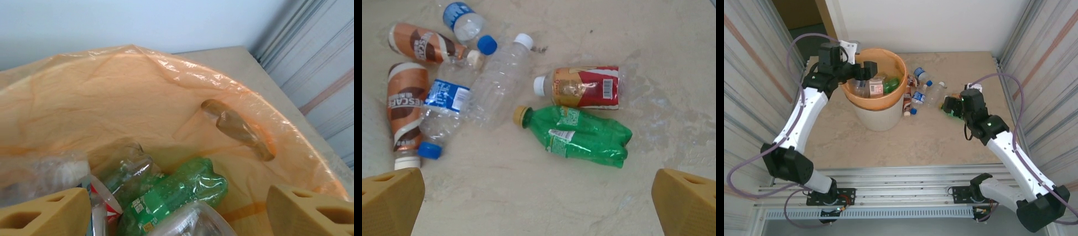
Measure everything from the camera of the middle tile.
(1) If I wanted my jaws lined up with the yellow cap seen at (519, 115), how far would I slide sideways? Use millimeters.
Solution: Looks like 27 millimeters left.
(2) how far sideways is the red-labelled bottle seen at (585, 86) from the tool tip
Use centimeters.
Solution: Something like 6.1 centimeters right.
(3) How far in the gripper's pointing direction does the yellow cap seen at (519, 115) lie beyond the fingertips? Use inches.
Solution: 8.3 inches in the pointing direction.
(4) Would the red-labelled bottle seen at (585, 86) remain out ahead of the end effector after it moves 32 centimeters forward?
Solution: No
